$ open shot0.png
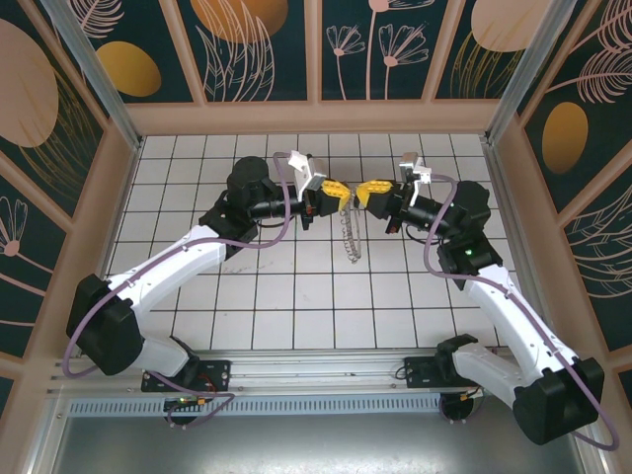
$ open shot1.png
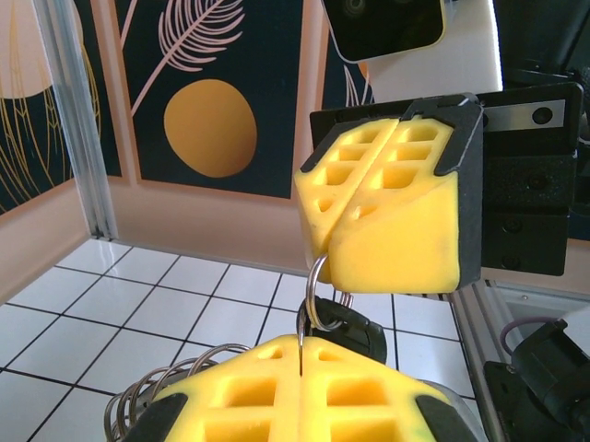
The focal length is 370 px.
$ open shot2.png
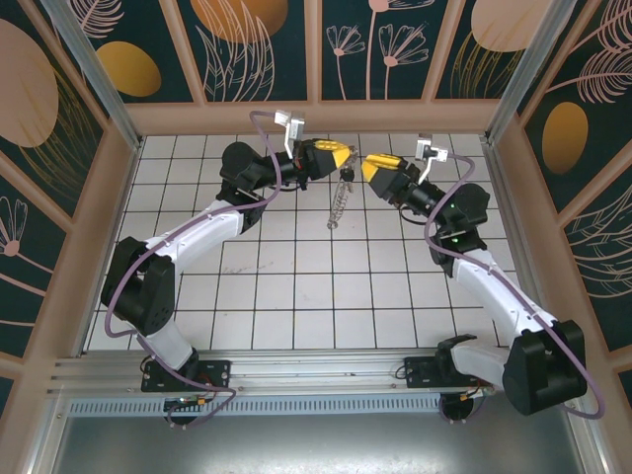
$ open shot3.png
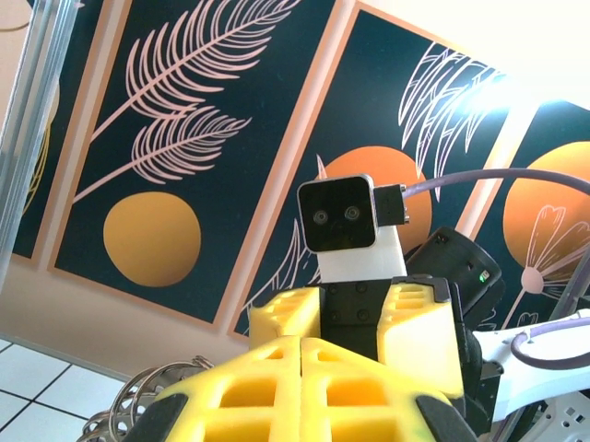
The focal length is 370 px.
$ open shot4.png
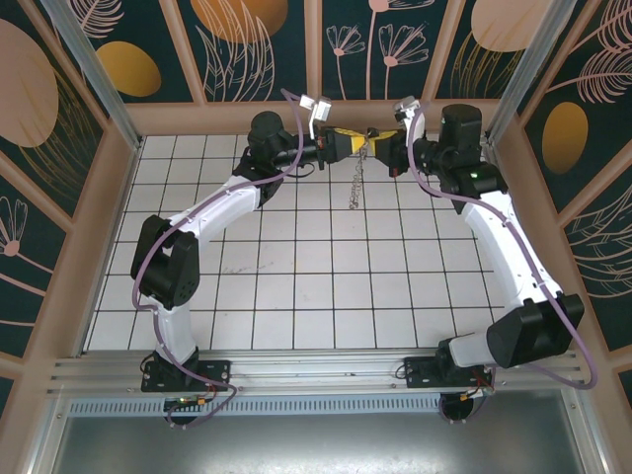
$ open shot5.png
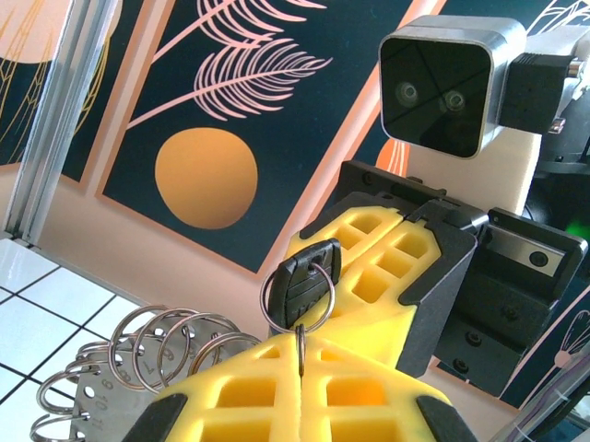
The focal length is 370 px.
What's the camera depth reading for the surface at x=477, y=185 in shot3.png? Roughly 25.6 inches from the viewpoint.
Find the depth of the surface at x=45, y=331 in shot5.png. Somewhere near 18.8 inches.
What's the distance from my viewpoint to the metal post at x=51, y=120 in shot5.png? The metal post at x=51, y=120 in shot5.png sits about 22.7 inches away.
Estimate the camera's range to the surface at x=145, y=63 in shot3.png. I'd say 23.8 inches.
